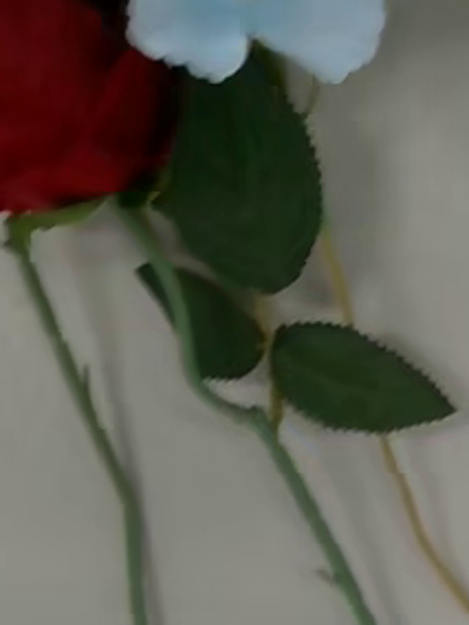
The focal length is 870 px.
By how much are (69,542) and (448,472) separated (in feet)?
0.512

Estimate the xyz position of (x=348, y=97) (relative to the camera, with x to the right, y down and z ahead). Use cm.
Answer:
(3.4, -6.4, 25.8)

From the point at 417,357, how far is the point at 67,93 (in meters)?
0.128

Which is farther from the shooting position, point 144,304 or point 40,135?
point 144,304

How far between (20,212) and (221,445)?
108mm

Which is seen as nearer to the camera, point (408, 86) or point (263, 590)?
point (408, 86)

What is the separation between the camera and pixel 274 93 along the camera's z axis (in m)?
0.254

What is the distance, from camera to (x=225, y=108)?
0.245m

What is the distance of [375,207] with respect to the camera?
0.262 m

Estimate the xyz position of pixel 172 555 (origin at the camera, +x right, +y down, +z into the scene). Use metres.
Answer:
(-0.023, 0.091, 0.326)

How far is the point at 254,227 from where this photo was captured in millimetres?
263

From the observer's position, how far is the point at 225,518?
0.312m

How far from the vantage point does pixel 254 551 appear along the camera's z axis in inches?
12.21

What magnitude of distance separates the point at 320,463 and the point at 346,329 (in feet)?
0.165

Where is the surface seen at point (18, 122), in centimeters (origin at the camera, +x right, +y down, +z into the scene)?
(-5.4, -4.8, 22.6)

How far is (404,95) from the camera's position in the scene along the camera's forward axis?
0.251m

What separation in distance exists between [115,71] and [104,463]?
0.154 metres

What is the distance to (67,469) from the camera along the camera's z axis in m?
0.336

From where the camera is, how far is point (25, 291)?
324 mm

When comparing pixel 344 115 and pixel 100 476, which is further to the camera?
pixel 100 476
